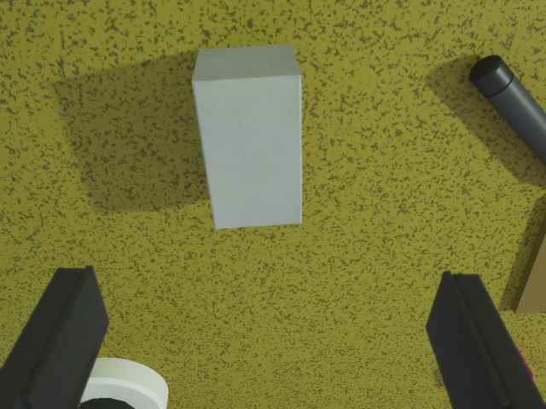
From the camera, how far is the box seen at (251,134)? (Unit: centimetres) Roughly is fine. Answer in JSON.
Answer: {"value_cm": 19}
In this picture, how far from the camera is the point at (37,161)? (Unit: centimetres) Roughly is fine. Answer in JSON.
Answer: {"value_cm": 24}
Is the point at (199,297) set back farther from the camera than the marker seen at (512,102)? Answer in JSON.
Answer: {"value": true}
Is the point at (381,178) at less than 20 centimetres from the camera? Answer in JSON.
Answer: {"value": false}
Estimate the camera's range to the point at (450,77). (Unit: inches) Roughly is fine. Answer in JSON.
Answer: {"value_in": 9}
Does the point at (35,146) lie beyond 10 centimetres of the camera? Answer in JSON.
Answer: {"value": true}
